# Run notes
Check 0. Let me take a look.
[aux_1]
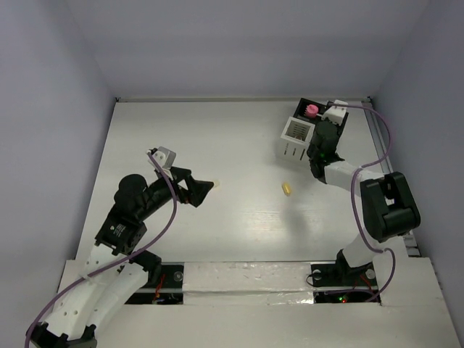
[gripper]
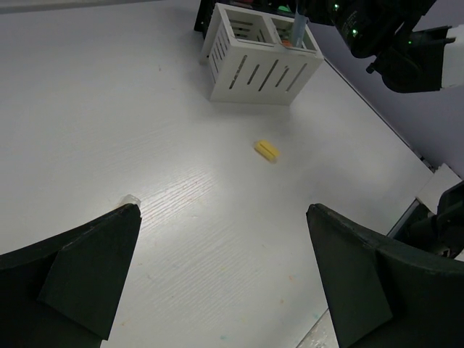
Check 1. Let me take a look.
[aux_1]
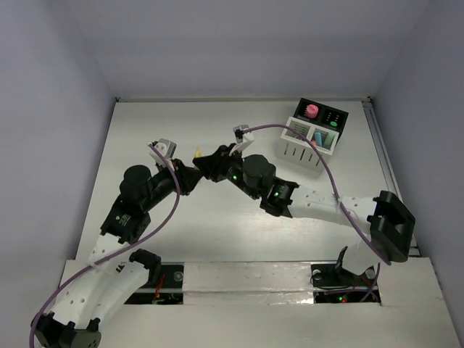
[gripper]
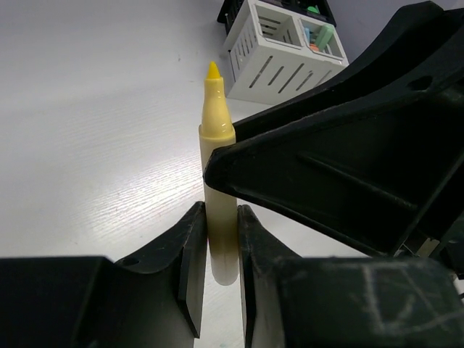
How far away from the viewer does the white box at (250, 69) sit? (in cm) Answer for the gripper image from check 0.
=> 49.8
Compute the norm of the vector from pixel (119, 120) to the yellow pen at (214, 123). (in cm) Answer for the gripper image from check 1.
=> 35.4
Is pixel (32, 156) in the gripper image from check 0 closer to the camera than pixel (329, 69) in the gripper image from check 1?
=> Yes.
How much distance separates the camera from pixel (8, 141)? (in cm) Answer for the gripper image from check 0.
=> 37.3
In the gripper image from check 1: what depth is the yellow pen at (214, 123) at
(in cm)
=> 10.5
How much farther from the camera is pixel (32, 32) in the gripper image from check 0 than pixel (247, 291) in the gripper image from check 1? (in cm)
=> 44.2
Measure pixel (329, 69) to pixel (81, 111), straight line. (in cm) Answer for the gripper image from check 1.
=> 40.9
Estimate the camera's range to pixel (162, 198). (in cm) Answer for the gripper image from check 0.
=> 41.0
